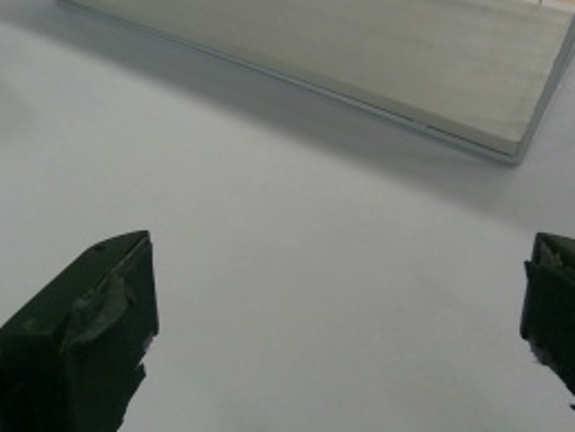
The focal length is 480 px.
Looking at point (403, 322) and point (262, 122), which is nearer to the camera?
point (403, 322)

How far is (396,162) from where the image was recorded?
27.1cm

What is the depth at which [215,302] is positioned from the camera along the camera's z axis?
0.722ft

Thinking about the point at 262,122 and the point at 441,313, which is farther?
the point at 262,122

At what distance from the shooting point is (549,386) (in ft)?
0.613

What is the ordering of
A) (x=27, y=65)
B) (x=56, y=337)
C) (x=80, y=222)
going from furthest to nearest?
1. (x=27, y=65)
2. (x=80, y=222)
3. (x=56, y=337)

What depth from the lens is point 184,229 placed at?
248mm

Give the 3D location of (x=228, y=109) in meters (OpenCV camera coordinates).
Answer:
(-0.037, -0.067, 0.308)

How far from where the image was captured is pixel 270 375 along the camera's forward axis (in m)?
0.196

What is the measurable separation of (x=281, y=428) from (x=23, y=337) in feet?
0.462

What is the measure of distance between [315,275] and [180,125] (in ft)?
0.453

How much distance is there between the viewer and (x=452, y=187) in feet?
0.841

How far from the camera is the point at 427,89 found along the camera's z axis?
28.8cm

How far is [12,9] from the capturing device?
410 mm

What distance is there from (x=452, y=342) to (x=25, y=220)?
22.3 cm

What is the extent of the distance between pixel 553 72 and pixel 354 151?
0.352 ft

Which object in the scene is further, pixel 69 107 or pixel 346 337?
pixel 69 107

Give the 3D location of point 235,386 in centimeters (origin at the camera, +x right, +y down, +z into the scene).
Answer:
(-2.1, 7.0, 19.4)

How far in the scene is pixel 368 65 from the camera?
0.307 meters

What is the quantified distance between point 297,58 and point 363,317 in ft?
0.601

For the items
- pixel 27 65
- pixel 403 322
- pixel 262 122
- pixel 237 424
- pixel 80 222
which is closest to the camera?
pixel 237 424

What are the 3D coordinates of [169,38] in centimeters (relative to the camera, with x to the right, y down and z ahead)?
(-8.8, -13.2, 36.6)

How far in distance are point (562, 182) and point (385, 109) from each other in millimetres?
106
